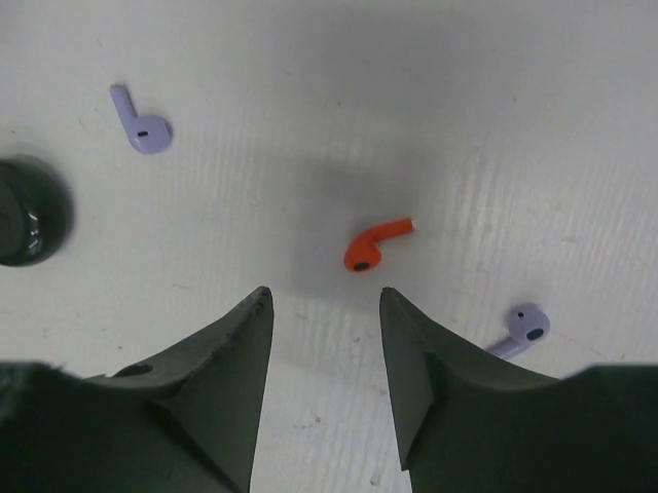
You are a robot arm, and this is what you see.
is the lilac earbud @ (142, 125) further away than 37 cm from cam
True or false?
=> False.
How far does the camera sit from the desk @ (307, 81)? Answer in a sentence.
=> The desk @ (307, 81) has a depth from the camera of 15.7 cm.
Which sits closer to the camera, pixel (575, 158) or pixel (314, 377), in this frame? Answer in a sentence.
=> Of pixel (575, 158) and pixel (314, 377), the camera is closer to pixel (575, 158).
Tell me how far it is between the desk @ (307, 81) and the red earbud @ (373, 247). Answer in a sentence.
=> In the real scene, the desk @ (307, 81) and the red earbud @ (373, 247) are separated by 7.1 cm, point to point.
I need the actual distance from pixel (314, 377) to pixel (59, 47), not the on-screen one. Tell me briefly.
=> The straight-line distance between pixel (314, 377) and pixel (59, 47) is 18.3 cm.
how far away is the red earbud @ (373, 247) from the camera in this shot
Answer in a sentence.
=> From the viewpoint of this photo, the red earbud @ (373, 247) is 16.4 cm away.
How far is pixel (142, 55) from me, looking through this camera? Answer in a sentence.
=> In this image, the depth of pixel (142, 55) is roughly 16.5 cm.
